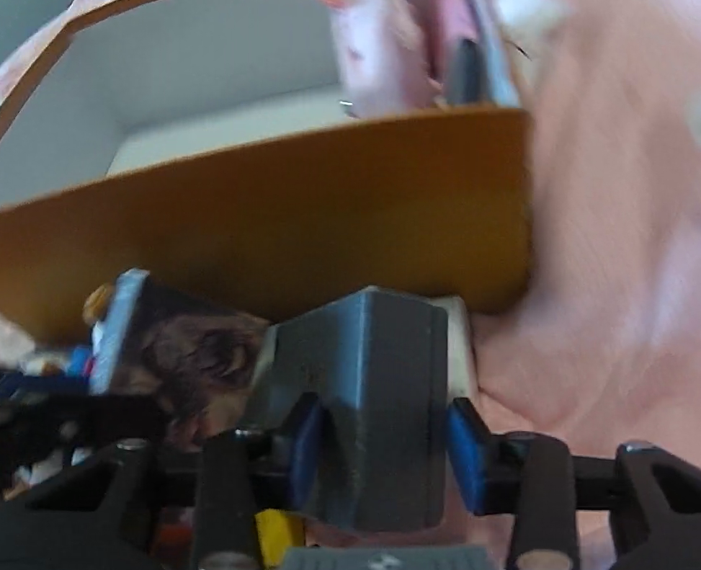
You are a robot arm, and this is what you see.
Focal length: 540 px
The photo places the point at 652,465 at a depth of 2.9 in.
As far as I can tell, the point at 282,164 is 6.7 in from the camera.
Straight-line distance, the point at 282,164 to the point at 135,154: 11.0 in.
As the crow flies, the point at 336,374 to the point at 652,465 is 3.3 in.
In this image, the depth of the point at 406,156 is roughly 6.5 in.
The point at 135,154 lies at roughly 15.6 in from the camera.
